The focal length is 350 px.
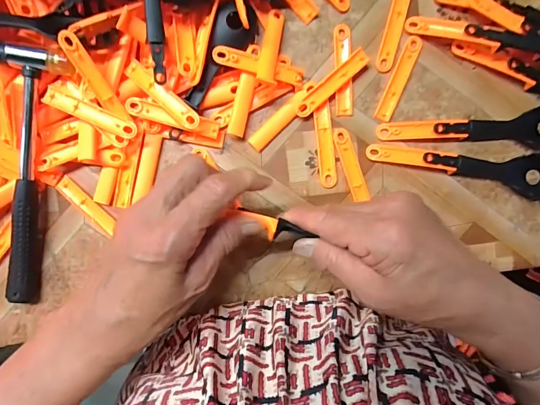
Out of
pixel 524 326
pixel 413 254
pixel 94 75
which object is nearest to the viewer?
pixel 413 254

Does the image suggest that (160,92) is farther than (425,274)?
Yes

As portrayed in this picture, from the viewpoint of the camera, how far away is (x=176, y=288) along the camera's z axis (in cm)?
20.6

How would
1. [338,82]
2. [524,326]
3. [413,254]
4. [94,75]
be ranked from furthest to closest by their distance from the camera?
1. [338,82]
2. [94,75]
3. [524,326]
4. [413,254]

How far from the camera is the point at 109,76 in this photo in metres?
0.273

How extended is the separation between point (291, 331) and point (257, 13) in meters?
0.256

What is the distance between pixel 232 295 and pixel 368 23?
266mm

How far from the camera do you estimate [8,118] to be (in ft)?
0.895

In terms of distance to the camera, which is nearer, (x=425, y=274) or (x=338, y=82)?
(x=425, y=274)

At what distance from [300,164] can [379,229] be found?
0.409 ft

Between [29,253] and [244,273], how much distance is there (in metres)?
0.180

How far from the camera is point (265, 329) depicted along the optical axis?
260 millimetres

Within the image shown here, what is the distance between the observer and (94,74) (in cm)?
26.2

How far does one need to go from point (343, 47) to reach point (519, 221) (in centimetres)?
22.3

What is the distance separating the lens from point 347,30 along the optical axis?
29.6 cm

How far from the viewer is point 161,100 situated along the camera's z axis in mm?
275

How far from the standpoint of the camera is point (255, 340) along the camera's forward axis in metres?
0.245

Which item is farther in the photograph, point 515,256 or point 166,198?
point 515,256

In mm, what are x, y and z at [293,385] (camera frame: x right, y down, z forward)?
(14, 108, 205)

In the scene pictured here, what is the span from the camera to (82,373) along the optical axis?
207 millimetres

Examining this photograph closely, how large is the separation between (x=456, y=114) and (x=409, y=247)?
181mm

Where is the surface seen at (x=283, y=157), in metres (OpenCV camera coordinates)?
(0.012, -0.040, 0.304)

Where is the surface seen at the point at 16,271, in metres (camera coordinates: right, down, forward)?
(-0.207, 0.056, 0.281)
